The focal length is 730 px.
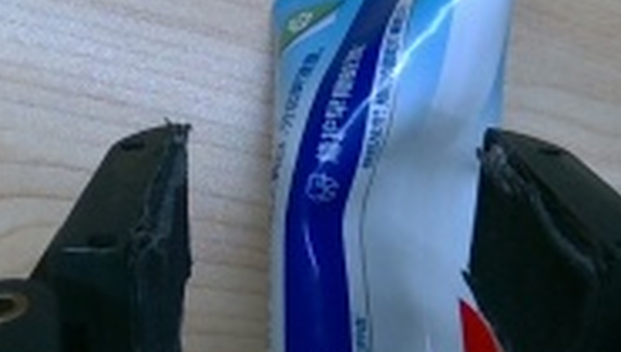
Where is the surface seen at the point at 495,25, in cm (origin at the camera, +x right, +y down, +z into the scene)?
(3.1, -2.6, 12.5)

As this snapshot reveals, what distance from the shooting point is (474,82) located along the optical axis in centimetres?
12.6

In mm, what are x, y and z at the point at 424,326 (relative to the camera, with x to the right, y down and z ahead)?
(18, 24, 119)

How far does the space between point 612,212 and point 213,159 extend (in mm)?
87

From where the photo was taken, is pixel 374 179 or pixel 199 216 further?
pixel 199 216

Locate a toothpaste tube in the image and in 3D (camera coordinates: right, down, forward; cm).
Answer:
(384, 263), at (1.2, 1.4, 11.8)

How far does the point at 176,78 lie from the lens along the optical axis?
0.504 feet

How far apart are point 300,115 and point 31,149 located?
0.06m

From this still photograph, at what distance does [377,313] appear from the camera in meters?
0.12

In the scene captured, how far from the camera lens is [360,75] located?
0.400 ft

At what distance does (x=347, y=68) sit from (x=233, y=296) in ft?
0.17

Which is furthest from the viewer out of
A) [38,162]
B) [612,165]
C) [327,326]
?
[612,165]

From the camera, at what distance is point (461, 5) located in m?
0.12

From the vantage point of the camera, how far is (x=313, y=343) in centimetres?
11.1

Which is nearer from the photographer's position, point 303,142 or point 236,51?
point 303,142

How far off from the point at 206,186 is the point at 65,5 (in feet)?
0.17

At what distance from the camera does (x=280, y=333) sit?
0.11m

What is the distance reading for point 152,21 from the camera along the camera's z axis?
0.511 ft
